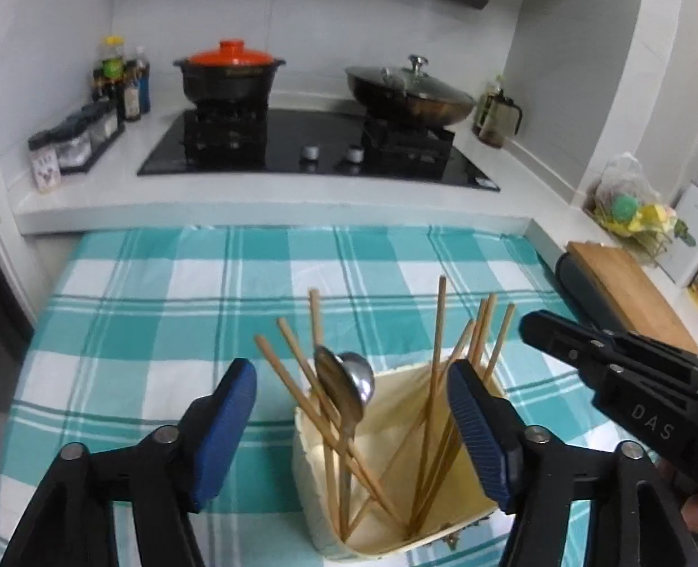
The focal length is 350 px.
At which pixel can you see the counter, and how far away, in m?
(155, 297), 0.409 m

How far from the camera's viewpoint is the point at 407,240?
585mm

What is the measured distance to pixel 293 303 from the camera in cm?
44.6

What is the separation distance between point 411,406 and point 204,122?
0.647 meters

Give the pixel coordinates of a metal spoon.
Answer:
(359, 381)

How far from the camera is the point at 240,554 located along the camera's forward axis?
0.221 metres

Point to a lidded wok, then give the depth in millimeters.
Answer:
[409,90], 607 millimeters

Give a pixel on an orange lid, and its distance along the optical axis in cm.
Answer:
[230,56], 55.7 cm

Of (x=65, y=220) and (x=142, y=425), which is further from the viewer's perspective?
(x=65, y=220)

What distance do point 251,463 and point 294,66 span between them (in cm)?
97.3

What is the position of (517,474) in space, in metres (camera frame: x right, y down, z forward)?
(0.041, 0.047, 0.069)

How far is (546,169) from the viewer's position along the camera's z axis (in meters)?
0.826

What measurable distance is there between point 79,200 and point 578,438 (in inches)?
32.39

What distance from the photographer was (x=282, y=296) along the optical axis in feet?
1.485

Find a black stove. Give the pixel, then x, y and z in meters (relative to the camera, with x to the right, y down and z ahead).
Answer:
(319, 150), at (-0.056, -0.251, 0.622)

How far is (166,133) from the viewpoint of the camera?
0.660 meters

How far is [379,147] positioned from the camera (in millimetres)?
750

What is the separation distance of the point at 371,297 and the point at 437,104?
1.434 ft

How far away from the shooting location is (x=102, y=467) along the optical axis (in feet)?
0.208

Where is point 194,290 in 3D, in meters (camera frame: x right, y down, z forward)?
(-0.204, 0.010, 0.430)

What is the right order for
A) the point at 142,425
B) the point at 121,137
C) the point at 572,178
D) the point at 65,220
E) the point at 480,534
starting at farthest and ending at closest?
1. the point at 572,178
2. the point at 121,137
3. the point at 65,220
4. the point at 142,425
5. the point at 480,534

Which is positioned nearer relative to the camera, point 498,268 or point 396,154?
point 498,268
